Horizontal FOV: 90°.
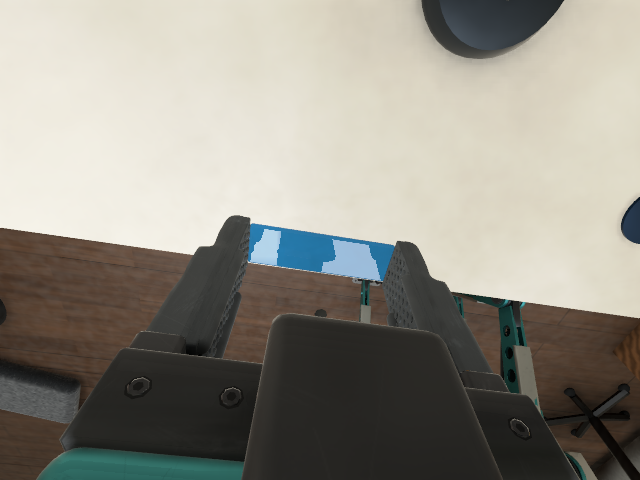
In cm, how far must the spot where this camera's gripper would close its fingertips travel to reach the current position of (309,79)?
17.7

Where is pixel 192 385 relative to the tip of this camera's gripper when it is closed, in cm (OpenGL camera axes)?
(-2.6, -2.3, 9.4)

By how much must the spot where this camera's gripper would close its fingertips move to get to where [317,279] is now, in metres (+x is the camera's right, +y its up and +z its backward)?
(-0.010, -0.153, -1.125)

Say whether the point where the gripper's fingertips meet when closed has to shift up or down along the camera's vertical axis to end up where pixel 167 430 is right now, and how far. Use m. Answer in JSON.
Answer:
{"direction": "down", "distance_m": 0.027}

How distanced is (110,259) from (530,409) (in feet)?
4.769

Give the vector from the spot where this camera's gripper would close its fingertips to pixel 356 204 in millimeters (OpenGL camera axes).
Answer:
(37, 42, -166)

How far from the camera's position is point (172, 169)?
0.307 meters

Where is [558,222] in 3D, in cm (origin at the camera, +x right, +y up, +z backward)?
(24.9, 1.8, -33.3)

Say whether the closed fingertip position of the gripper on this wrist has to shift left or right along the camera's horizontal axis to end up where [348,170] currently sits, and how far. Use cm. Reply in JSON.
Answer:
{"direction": "right", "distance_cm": 2.7}

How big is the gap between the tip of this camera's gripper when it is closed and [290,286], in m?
1.166

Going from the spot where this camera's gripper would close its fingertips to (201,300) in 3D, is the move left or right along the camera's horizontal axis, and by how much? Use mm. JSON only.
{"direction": "left", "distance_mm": 36}

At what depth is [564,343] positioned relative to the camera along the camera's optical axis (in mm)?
1462

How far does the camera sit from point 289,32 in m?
0.249

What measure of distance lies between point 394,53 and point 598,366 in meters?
1.973

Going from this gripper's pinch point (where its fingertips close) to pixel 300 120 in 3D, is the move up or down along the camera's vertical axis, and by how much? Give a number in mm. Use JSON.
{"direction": "up", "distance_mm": 112}

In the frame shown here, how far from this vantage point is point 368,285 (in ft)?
3.667

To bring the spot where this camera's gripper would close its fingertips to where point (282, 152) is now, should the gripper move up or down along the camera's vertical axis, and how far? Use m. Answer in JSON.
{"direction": "up", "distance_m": 0.088}

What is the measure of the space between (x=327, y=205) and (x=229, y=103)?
12.9cm

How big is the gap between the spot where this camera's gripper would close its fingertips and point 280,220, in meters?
0.183

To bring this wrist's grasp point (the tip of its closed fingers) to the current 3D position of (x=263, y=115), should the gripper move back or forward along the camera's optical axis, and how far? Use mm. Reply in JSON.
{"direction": "forward", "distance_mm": 123}
